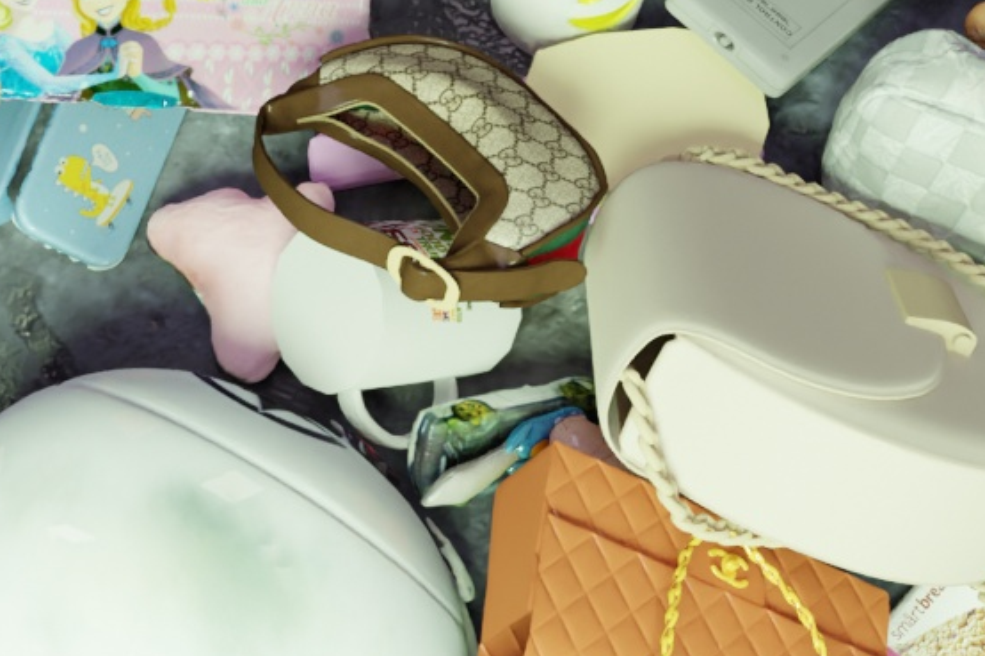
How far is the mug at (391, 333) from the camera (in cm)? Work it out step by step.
Edge pixels: (273, 272), (511, 350)
True size parallel to the image plane ~ 11.5 cm
Apparent size = sqrt((511 - 273)**2 + (350 - 272)**2) = 250 px
Focal length ~ 1630 px
Depth = focal length * true size / apparent size = 1630 * 11.5 / 250 = 75.0 cm
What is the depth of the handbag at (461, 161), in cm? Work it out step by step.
Edge pixels: (254, 170), (605, 172)
True size parallel to the image plane ~ 15.4 cm
Apparent size = sqrt((605 - 254)**2 + (172 - 170)**2) = 351 px
Depth = focal length * true size / apparent size = 1630 * 15.4 / 351 = 71.5 cm
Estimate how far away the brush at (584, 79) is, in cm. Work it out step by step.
Edge pixels: (309, 180), (761, 90)
True size parallel to the image plane ~ 22.9 cm
Apparent size = sqrt((761 - 309)**2 + (180 - 90)**2) = 461 px
Depth = focal length * true size / apparent size = 1630 * 22.9 / 461 = 81.0 cm
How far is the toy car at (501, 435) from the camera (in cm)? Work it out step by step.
Edge pixels: (409, 447), (594, 412)
True size parallel to the image plane ~ 8.7 cm
Apparent size = sqrt((594 - 409)**2 + (447 - 412)**2) = 188 px
Depth = focal length * true size / apparent size = 1630 * 8.7 / 188 = 75.4 cm
